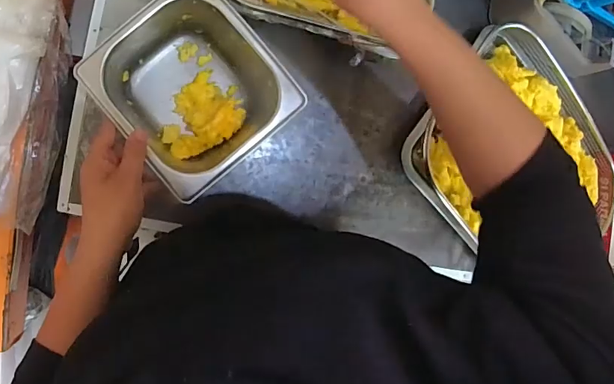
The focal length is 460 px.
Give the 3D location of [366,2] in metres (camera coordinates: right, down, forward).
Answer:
(0.053, -0.144, 0.341)

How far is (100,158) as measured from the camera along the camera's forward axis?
0.382 meters

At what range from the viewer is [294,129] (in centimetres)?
55.3

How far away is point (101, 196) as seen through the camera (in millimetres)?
365

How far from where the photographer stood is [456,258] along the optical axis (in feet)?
2.047

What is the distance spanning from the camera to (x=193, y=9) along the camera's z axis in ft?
1.445

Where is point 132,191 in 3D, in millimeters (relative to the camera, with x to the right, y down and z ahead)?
(-149, 0, 375)

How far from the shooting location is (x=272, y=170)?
1.806ft

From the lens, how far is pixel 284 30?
1.693ft

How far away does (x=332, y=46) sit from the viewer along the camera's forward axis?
537 millimetres

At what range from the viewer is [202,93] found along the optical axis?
0.500 metres
